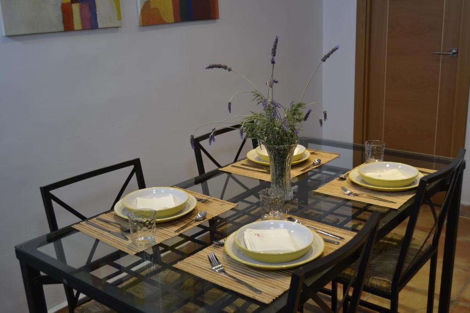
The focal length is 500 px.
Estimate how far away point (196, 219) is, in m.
1.714
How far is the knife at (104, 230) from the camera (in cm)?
163.8
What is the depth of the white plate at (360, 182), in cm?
195.0
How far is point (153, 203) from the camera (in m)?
1.797
